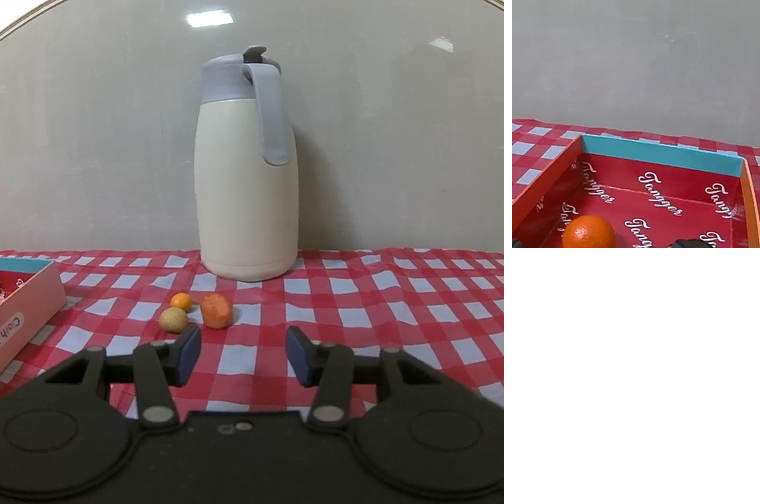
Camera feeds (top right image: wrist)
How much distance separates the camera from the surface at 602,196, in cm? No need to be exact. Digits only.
31
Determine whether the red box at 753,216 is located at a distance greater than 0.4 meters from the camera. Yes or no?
no
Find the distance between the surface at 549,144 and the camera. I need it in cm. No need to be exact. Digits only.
42
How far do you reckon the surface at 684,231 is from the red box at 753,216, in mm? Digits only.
78
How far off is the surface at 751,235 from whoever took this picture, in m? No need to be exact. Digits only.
0.20
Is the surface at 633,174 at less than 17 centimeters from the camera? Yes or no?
no
